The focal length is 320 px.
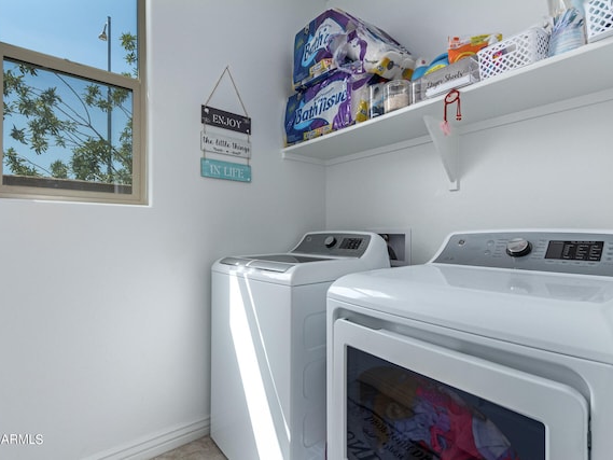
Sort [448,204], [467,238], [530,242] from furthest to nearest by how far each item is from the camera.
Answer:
1. [448,204]
2. [467,238]
3. [530,242]

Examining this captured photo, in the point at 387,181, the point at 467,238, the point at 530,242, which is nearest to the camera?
the point at 530,242

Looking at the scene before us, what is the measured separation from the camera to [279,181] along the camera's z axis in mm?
2039

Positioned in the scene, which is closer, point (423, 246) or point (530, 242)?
point (530, 242)

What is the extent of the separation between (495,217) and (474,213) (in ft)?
0.30

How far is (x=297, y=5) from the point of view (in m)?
2.17

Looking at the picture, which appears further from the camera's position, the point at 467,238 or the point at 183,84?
the point at 183,84

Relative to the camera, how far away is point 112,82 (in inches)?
60.4

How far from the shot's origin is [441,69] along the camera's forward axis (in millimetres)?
1285

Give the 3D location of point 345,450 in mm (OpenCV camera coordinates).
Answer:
(113, 639, 932)

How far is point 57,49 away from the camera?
142 cm

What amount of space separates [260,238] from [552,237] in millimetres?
1407

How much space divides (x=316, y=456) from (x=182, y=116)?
164cm

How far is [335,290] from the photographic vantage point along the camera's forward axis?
943mm

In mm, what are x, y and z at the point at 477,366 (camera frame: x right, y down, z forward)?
(324, 259, 604)

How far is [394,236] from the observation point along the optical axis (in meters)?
1.85

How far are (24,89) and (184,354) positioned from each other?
1362 mm

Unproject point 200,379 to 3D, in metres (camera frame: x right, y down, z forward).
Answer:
(-0.55, 0.78, 1.69)

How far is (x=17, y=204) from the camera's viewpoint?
4.17 feet

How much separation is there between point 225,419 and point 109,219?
106 cm

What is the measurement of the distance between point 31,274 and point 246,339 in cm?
88

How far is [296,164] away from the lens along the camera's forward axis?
6.98ft
